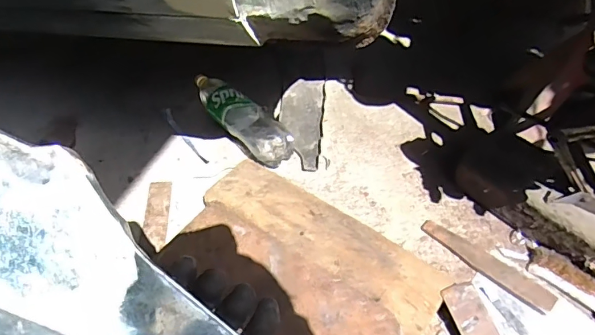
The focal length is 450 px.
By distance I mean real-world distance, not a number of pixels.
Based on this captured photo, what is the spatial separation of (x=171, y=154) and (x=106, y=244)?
0.761 meters

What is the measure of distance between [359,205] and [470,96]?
1.679ft

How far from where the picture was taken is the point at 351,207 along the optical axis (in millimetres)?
934

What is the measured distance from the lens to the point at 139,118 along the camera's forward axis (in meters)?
1.165

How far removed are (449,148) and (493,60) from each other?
39.5 centimetres

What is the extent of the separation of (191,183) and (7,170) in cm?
67.7

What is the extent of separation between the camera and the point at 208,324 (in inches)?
13.10

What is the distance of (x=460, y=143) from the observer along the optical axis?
1.019m

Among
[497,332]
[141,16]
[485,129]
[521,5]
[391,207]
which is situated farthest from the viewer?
[521,5]

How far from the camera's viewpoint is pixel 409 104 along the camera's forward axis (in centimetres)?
111.7

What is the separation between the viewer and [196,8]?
0.536 metres

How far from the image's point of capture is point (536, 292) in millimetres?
803

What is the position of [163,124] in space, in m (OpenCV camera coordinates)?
(-0.335, -0.108, 1.135)

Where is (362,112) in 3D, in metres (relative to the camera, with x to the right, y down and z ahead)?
(0.160, -0.136, 1.117)

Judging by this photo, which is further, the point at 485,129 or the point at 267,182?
the point at 485,129

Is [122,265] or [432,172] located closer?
[122,265]

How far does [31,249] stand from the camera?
1.056ft

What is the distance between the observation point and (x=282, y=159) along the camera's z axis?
101.8 centimetres

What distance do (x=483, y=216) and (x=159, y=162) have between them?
28.23 inches

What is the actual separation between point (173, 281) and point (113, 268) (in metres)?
0.043

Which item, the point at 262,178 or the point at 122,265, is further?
the point at 262,178

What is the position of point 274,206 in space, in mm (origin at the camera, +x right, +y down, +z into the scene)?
(-45, 77, 896)

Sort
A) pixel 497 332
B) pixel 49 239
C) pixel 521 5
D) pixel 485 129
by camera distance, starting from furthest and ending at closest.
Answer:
pixel 521 5
pixel 485 129
pixel 497 332
pixel 49 239
